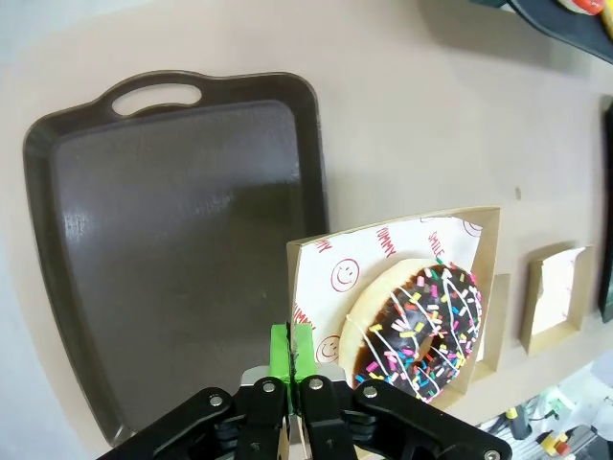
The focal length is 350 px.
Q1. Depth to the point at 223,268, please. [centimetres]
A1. Around 33.1cm

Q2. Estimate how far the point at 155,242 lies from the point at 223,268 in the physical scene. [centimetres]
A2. Around 7.2cm

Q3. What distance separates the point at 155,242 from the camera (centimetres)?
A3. Around 31.6cm

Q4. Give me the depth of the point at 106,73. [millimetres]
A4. Around 279mm

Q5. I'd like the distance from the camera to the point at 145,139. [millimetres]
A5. Around 297mm

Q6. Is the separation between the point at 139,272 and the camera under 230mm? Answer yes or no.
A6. No

